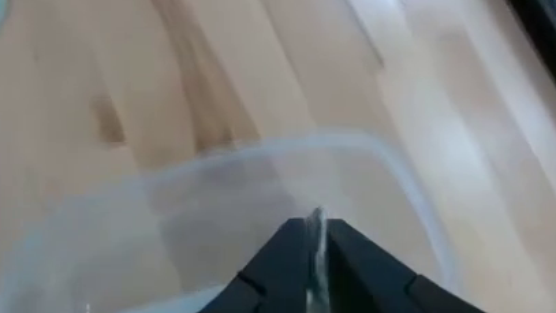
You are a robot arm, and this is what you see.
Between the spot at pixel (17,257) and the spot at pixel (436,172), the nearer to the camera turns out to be the spot at pixel (17,257).
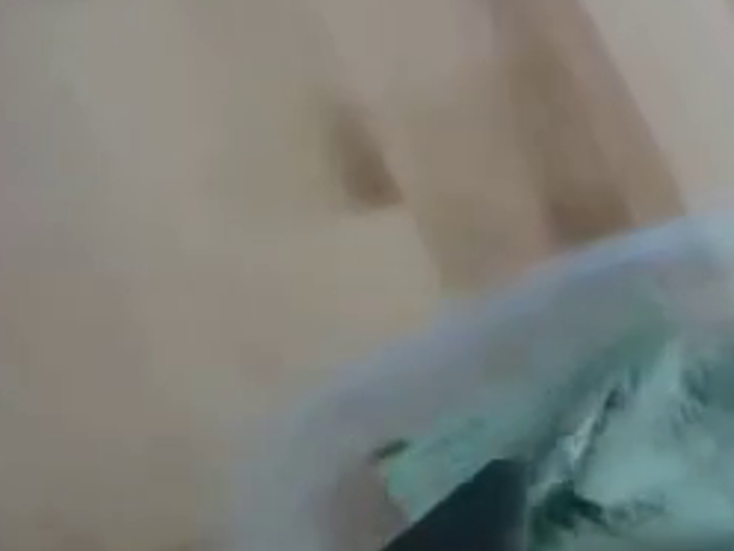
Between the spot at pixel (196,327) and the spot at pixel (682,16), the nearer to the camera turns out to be the spot at pixel (196,327).
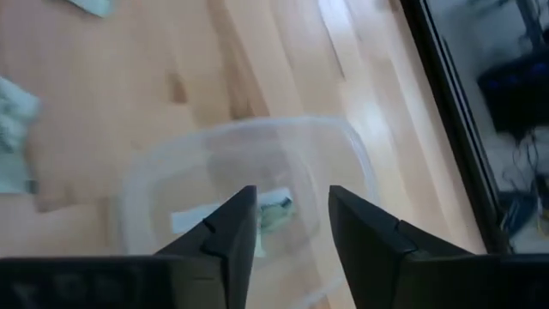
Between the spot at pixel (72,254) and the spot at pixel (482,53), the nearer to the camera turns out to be the spot at pixel (72,254).
